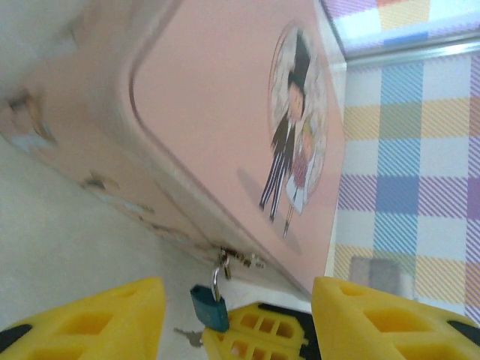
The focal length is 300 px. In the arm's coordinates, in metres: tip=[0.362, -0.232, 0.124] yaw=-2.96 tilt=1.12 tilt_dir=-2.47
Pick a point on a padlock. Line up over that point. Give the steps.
Padlock: pixel (208, 303)
Where the gripper would land: (50, 251)
Error right in the picture ≈ 0.064 m
Error up in the picture ≈ -0.040 m
Picture right, in the arm's axes = (cos(yaw), sin(yaw)) = (cos(-2.96), sin(-2.96)) = (-0.984, -0.181)
Picture up, in the arm's axes = (-sin(yaw), cos(yaw)) = (0.181, -0.984)
Move = error right * picture right + error up * picture up = 0.064 * (-0.984, -0.181) + (-0.040) * (0.181, -0.984) = (-0.070, 0.028) m
Goal = tip + move = (0.362, -0.232) + (-0.070, 0.028) = (0.292, -0.204) m
Distance to move = sqrt((-0.070)^2 + 0.028^2) = 0.075 m
Lined up to begin with (within 0.02 m)? 0.075 >= 0.02, so no
